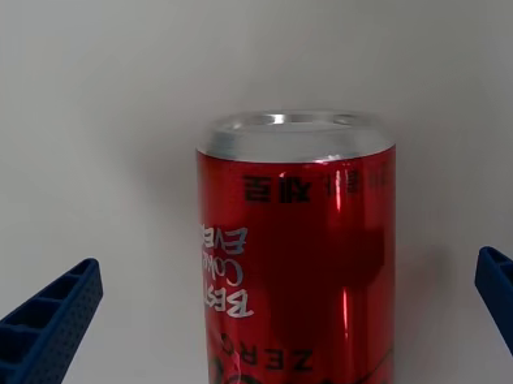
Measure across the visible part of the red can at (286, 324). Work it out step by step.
Physical span ~ 4.9 cm
Endpoints: (206, 324), (392, 324)
Span in the image = 392 - 206 = 186 px
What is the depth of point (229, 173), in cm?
11.7
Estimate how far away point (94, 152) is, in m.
0.20
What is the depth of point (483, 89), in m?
0.14
